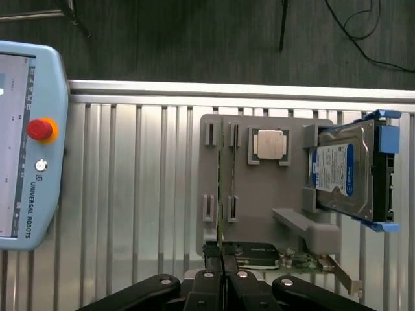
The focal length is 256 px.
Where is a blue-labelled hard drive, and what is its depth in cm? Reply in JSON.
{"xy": [344, 168], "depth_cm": 29.3}
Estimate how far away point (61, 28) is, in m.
1.231
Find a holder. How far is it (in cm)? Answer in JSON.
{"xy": [258, 213], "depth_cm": 39.0}
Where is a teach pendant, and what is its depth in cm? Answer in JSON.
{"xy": [30, 142], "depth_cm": 35.9}
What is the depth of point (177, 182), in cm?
39.7
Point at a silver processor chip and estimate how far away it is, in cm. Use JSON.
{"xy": [270, 142], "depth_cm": 38.0}
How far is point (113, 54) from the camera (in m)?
1.236
